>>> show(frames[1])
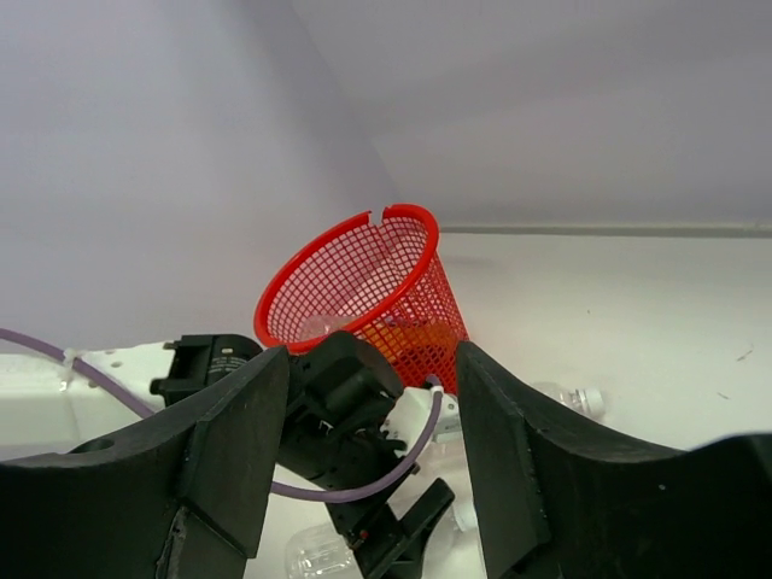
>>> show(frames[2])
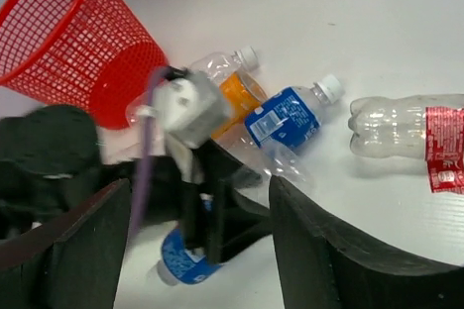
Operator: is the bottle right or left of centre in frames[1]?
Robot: right
